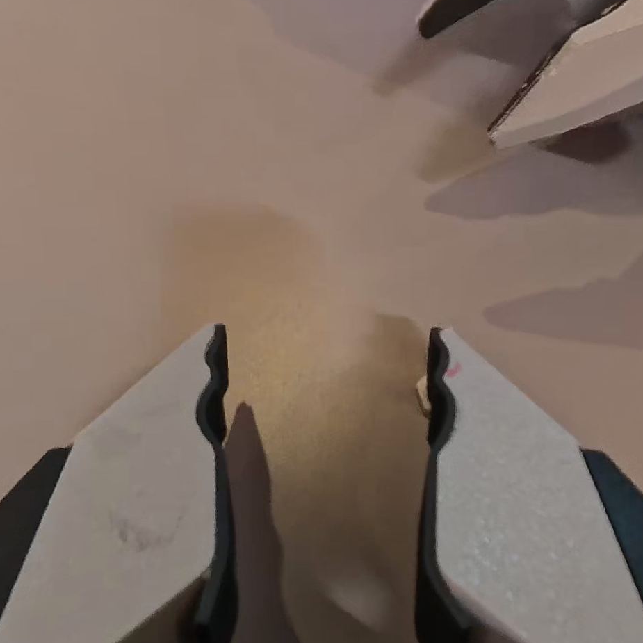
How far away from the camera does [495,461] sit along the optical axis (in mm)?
87

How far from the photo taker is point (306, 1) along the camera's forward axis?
0.261 meters

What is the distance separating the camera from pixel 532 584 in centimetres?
6.7

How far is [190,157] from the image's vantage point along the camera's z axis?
0.221m

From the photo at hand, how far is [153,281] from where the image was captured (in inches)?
7.70

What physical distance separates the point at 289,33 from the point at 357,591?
22.3 centimetres

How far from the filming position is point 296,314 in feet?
0.614

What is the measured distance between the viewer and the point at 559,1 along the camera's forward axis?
0.255 meters

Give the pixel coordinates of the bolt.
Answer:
(421,391)

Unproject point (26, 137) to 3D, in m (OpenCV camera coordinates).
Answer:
(-0.114, -0.070, 0.229)

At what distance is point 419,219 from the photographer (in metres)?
0.204

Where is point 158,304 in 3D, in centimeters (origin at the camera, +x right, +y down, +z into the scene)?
(-5.4, -0.4, 19.1)
